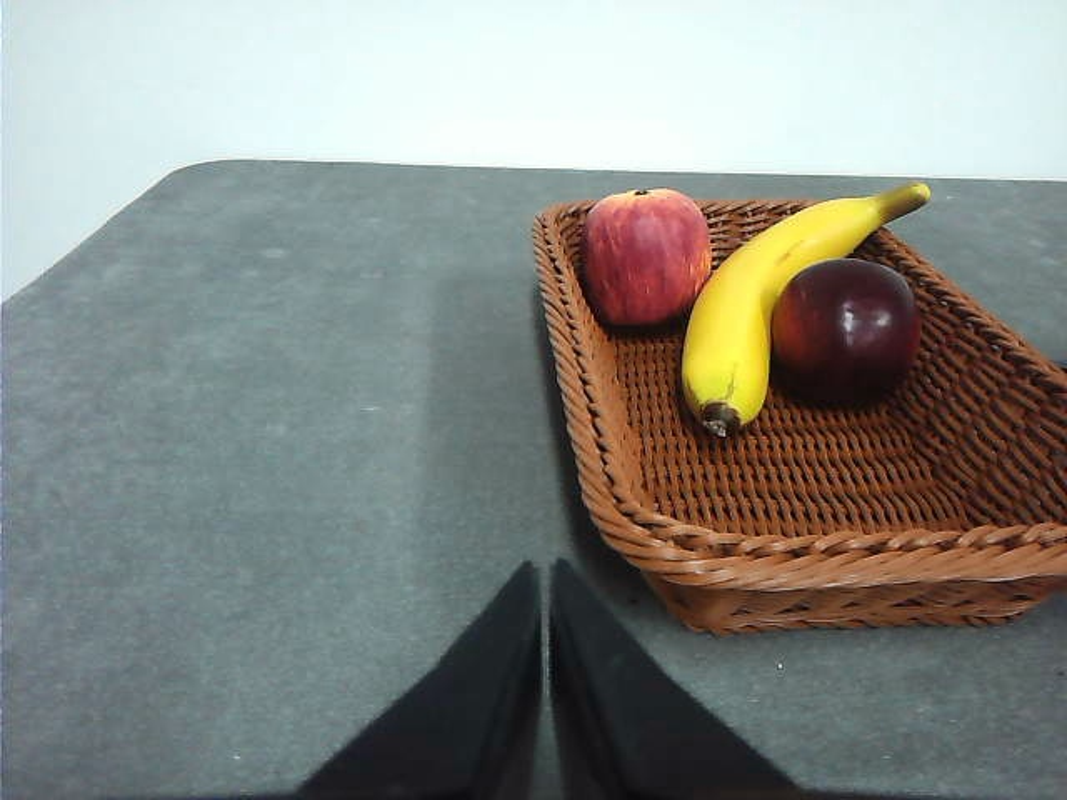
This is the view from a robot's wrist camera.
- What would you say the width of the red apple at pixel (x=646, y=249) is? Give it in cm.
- 6.4cm
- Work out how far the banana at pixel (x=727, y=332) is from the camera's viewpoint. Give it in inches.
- 13.5in
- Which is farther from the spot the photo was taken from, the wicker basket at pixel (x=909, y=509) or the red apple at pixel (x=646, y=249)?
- the red apple
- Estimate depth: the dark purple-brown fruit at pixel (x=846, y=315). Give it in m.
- 0.331m
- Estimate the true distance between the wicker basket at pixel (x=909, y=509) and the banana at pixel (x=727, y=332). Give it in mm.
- 105mm
